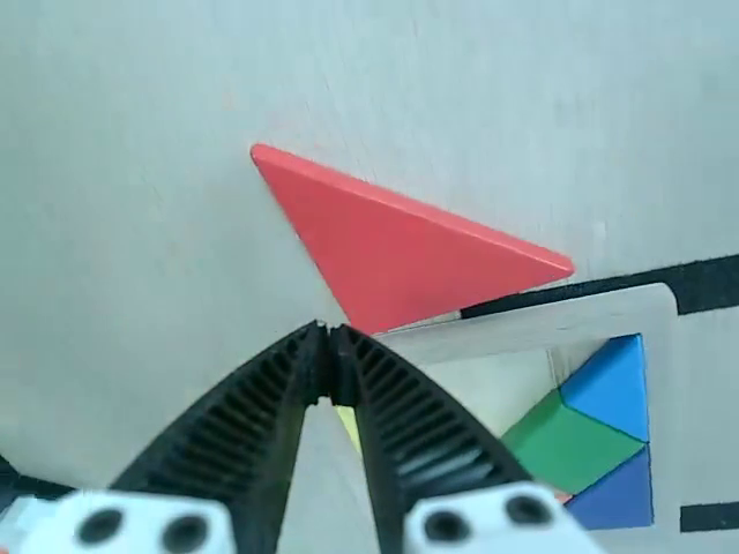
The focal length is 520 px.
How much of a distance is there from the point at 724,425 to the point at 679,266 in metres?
0.075

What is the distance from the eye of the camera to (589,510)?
0.206 m

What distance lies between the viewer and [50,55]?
0.138 m

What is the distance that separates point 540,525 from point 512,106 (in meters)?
0.101

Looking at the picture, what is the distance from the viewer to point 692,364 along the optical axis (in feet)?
0.572

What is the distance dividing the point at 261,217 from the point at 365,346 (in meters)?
0.061

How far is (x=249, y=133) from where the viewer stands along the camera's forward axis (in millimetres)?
146

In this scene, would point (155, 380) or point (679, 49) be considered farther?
point (155, 380)

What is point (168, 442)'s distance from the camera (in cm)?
8.9

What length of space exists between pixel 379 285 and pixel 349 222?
0.024 m

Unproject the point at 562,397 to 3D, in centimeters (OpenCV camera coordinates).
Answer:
(6.8, 4.4, 18.0)

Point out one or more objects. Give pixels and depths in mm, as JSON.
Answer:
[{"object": "red triangle", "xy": [392, 249], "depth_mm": 156}, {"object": "pale wooden tray", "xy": [527, 330], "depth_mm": 172}]

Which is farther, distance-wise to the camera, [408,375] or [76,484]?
[76,484]

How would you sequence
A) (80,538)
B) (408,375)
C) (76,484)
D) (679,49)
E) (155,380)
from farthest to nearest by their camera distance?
(76,484) > (155,380) > (679,49) > (408,375) > (80,538)

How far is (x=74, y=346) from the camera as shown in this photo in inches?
7.70

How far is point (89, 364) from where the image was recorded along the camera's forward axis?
0.656 feet

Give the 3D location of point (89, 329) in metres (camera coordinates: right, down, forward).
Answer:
(-0.099, 0.022, 0.190)

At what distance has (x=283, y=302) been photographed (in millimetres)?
176
